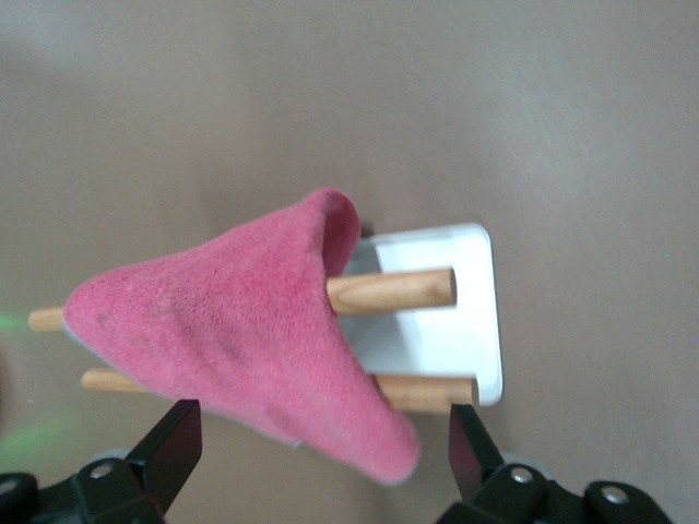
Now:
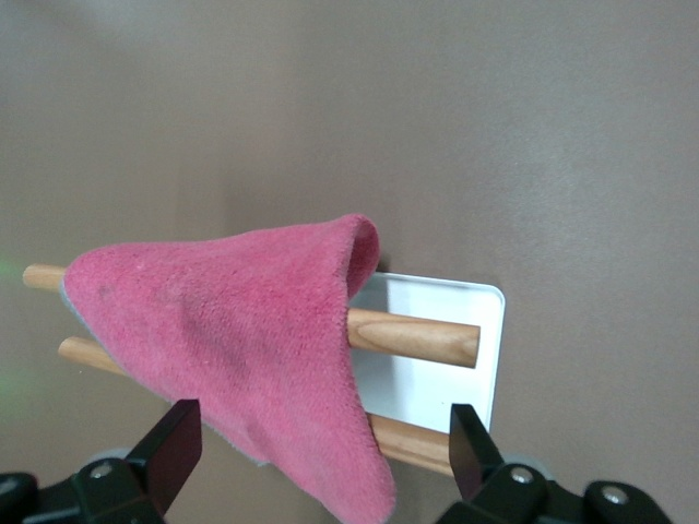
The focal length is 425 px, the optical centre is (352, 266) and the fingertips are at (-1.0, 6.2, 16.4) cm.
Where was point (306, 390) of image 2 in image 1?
[305, 365]
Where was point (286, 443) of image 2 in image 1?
[304, 419]
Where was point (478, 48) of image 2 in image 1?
out of view
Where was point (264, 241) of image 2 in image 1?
[243, 236]
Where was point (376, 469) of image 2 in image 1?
[390, 423]
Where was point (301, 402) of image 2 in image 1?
[305, 377]
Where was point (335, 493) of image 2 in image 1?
[360, 453]
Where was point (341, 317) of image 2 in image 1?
[320, 289]
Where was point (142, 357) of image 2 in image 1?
[154, 371]
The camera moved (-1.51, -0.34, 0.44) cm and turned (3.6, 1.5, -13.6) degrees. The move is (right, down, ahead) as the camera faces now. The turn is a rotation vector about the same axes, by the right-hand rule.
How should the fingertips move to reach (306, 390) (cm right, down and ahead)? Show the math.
In image 1: (305, 365)
Lens distortion: small
Without the rotation = (305, 365) rotated by (-3.6, -1.5, 13.6) degrees = (267, 378)
Parallax in x = 267 − 306 = -39 px
Pixels from centre = 267 − 352 = -85 px
Depth = (focal length × move right − pixels from centre × move ahead) / parallax = (425 × (-1.51) − (-85) × 0.44) / (-39) = (-641.75 − (-37.4)) / (-39) = -604.35 / (-39) = 15.5 cm
Right of the camera = (x − centre x) × depth / focal length = (306 − 352) × 15.5 / 425 = -1.7 cm
Down from the camera = (y − centre y) × depth / focal length = (390 − 266) × 15.5 / 425 = 4.5 cm
Offset = (right, down, depth) − fingertips = (-1.7, 4.5, 15.5) − (-1.0, 6.2, 16.4) = (-0.7, -1.7, -0.9) cm
Between the fingers? maybe
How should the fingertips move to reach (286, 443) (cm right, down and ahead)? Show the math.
In image 1: (304, 419)
Lens distortion: small
Without the rotation = (304, 419) rotated by (-3.6, -1.5, 13.6) degrees = (253, 433)
Parallax in x = 253 − 286 = -33 px
Pixels from centre = 253 − 352 = -99 px
Depth = (focal length × move right − pixels from centre × move ahead) / parallax = (425 × (-1.51) − (-99) × 0.44) / (-33) = (-641.75 − (-43.56)) / (-33) = -598.19 / (-33) = 18.1 cm
Right of the camera = (x − centre x) × depth / focal length = (286 − 352) × 18.1 / 425 = -2.8 cm
Down from the camera = (y − centre y) × depth / focal length = (443 − 266) × 18.1 / 425 = 7.5 cm
Offset = (right, down, depth) − fingertips = (-2.8, 7.5, 18.1) − (-1.0, 6.2, 16.4) = (-1.8, 1.3, 1.7) cm
Between the fingers? no
